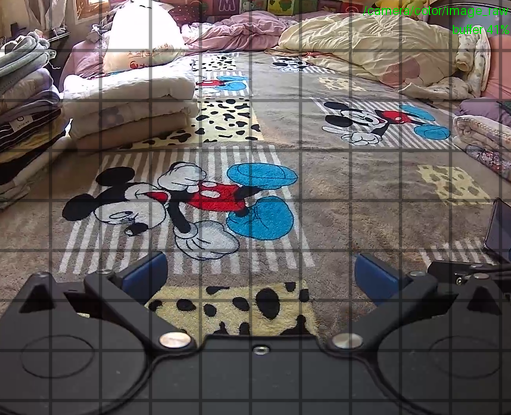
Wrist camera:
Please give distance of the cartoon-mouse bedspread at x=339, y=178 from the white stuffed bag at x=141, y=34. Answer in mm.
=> 1123
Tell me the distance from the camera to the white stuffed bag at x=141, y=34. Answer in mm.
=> 1050
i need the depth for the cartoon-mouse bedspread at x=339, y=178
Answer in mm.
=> 480
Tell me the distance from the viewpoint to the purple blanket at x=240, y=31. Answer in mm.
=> 1292
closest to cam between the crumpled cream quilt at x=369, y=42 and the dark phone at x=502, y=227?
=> dark phone
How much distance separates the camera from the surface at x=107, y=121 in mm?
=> 514
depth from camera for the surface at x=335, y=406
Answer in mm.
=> 43
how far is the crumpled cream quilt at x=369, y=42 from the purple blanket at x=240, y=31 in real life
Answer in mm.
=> 687
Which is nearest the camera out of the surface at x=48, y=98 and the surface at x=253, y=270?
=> surface at x=253, y=270
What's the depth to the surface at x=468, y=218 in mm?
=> 400
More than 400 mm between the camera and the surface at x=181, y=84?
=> Yes
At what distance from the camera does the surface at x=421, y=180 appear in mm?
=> 476
